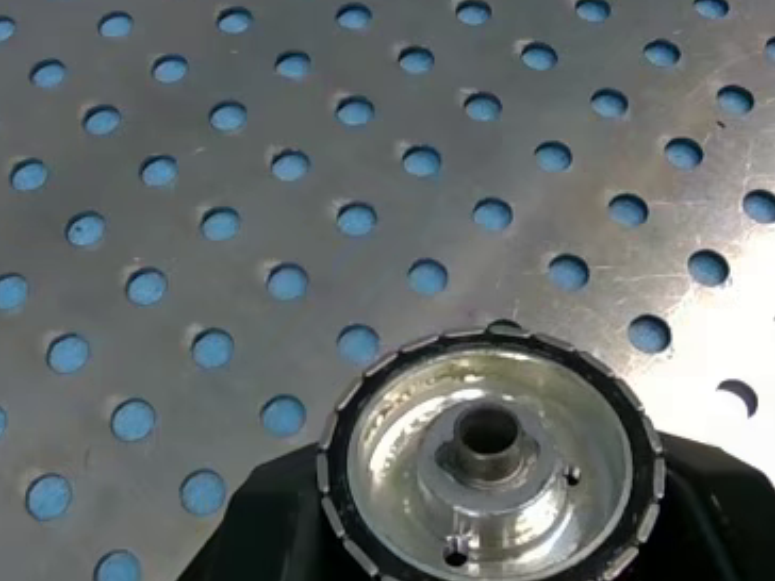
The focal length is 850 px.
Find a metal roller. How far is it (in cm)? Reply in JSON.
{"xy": [490, 524], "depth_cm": 8.8}
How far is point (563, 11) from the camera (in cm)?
15.9
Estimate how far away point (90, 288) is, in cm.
13.7
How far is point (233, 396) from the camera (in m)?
0.127
